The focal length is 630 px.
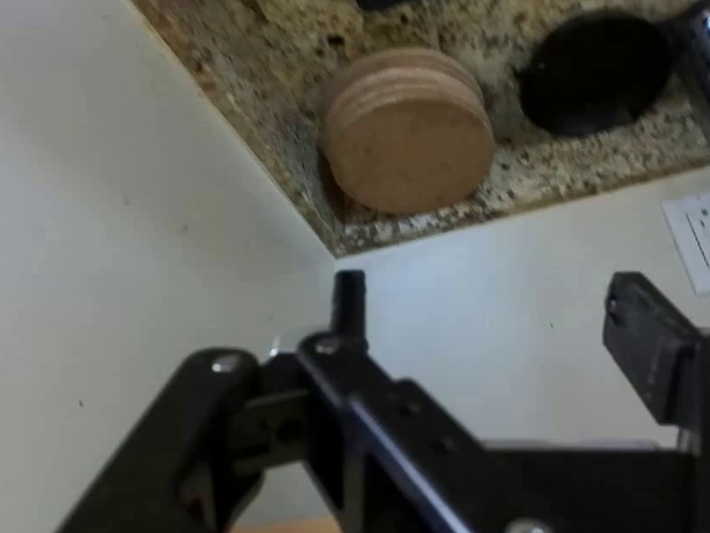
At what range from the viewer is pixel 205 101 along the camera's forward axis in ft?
1.871

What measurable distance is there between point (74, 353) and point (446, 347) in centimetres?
40.9

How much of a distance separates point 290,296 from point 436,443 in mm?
567

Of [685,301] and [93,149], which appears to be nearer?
[93,149]

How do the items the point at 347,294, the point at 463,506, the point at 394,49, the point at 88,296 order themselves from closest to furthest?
1. the point at 463,506
2. the point at 347,294
3. the point at 88,296
4. the point at 394,49

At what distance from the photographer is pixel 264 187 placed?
650 mm

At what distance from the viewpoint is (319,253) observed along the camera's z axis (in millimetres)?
751

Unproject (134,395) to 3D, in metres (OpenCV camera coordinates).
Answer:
(-0.139, 0.082, 0.403)

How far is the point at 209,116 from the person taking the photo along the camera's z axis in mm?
574

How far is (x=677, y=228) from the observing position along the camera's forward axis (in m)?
0.643

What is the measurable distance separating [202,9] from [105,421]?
37.0 cm

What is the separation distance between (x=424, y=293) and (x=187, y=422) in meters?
0.632

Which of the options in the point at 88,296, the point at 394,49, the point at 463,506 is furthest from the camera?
the point at 394,49

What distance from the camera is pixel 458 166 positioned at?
68.0 cm

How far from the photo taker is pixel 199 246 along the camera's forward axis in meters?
0.513

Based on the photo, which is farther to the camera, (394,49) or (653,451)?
(394,49)

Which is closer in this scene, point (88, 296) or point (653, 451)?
point (653, 451)

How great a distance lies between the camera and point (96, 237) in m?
0.402

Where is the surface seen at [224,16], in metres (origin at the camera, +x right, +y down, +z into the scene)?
(-0.124, -0.236, 0.593)

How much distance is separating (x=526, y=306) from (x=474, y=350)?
7.4 centimetres

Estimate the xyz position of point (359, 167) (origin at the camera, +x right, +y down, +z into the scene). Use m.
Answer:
(0.005, -0.108, 0.682)

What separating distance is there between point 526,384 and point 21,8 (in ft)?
1.721

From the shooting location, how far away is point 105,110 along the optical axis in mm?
439
